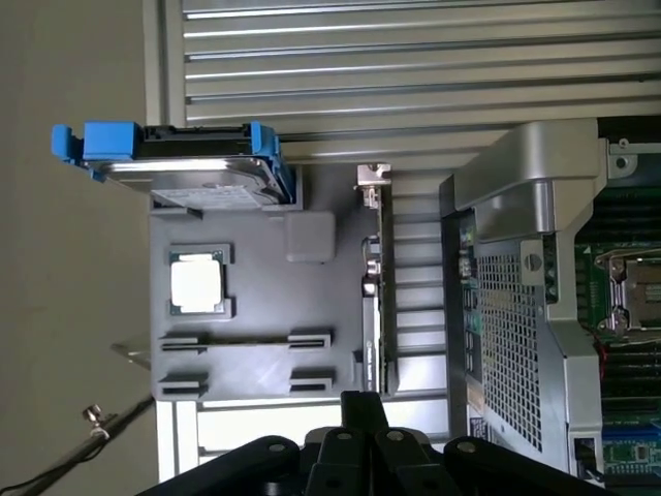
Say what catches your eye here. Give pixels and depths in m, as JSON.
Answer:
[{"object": "hard drive", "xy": [197, 176], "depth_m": 0.232}, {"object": "grey parts tray", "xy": [259, 352], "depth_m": 0.356}, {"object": "gpu", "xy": [377, 290], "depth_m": 0.283}, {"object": "square processor chip", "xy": [197, 284], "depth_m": 0.344}]

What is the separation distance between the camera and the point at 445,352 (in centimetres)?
35.5

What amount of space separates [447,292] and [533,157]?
0.558ft

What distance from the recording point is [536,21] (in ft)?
1.238

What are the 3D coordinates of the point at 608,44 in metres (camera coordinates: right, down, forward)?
(0.262, -0.195, 0.377)

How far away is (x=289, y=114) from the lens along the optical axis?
0.374 meters

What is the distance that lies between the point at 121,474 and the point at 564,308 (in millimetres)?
1379

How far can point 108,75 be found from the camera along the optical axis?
122.5cm

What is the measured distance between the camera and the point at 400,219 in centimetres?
36.9

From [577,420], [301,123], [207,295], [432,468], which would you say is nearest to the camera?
[432,468]

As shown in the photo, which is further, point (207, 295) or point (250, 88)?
point (250, 88)

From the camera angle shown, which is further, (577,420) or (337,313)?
(337,313)

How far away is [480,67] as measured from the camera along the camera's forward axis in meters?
0.375

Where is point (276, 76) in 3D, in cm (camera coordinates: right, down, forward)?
(-4.9, -16.3, 37.5)

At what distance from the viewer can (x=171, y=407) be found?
363 millimetres

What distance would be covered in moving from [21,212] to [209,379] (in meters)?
1.225

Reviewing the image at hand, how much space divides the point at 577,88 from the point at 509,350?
271 millimetres

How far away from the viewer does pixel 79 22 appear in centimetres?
123.3
